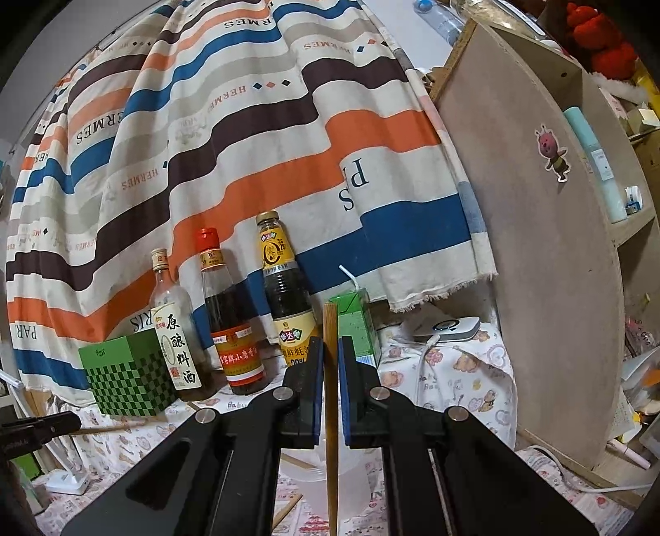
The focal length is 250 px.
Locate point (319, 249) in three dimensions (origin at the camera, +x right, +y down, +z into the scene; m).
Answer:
(-0.016, -0.043, 0.376)

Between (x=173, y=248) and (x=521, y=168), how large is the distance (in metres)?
0.50

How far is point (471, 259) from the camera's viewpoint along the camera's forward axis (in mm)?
292

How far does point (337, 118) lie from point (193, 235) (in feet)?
0.94

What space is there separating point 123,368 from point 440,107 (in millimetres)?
605

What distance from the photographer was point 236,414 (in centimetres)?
6.5

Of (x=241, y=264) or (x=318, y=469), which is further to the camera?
(x=241, y=264)

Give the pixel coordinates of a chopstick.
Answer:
(330,396)

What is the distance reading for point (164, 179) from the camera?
16.23 inches

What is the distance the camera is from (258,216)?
34.0cm

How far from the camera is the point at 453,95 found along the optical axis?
229 mm

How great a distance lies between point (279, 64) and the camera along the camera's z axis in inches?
14.35

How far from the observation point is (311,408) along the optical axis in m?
0.07

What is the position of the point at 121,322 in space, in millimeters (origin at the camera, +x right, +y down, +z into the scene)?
(-442, 94, 394)

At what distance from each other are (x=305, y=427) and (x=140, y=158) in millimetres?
566

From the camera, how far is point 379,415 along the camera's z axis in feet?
0.23

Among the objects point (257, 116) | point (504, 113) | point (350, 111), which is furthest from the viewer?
point (257, 116)

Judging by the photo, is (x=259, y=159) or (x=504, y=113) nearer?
(x=504, y=113)
